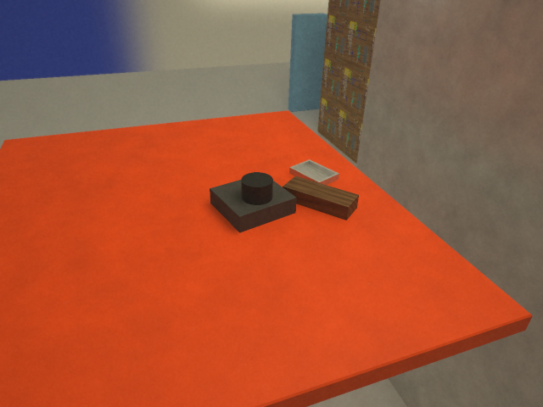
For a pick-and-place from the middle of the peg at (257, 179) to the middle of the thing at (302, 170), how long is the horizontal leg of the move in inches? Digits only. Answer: 6.8
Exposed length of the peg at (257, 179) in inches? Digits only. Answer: 1.3
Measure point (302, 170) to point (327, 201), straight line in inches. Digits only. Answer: 6.0
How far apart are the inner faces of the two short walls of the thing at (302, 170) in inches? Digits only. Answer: 2.8
